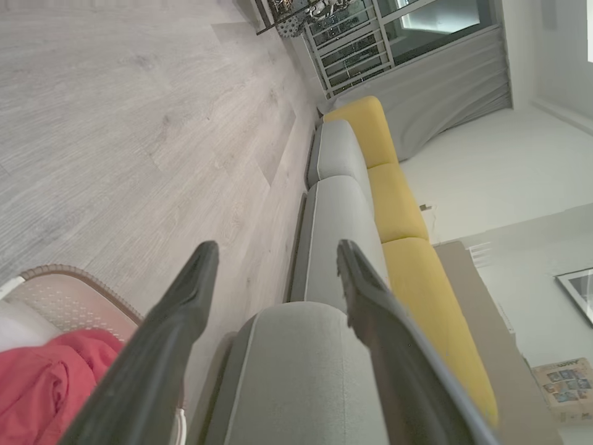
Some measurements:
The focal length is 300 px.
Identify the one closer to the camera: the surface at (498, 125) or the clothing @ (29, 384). Going with the clothing @ (29, 384).
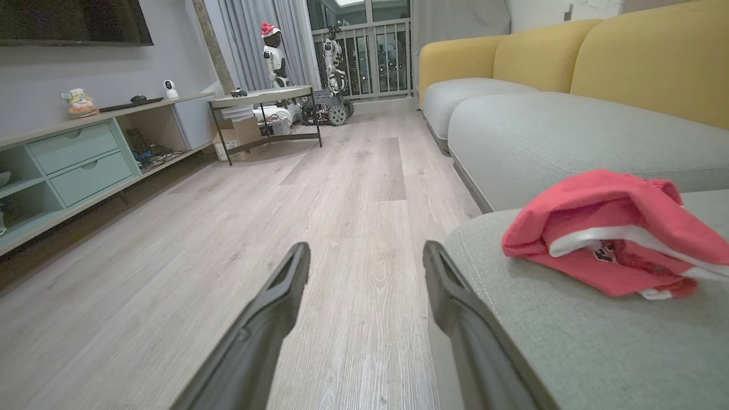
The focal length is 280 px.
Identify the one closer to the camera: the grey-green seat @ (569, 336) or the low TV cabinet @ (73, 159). Going with the grey-green seat.
